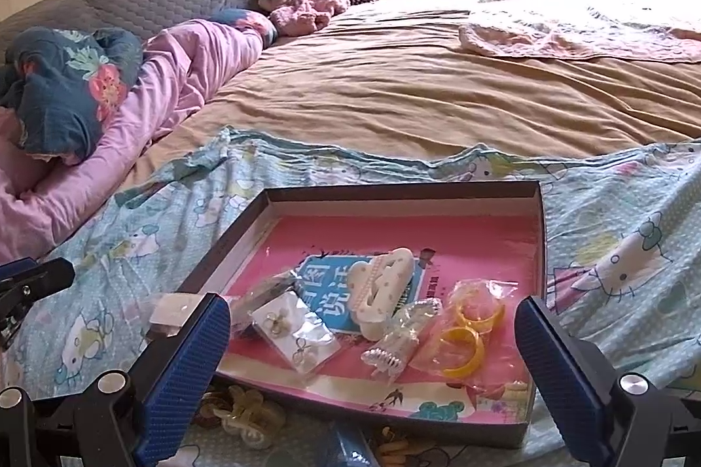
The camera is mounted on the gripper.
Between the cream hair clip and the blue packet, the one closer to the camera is the blue packet.
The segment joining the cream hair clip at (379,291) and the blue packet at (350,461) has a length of 5.3 inches.
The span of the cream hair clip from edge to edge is 1.8 inches.
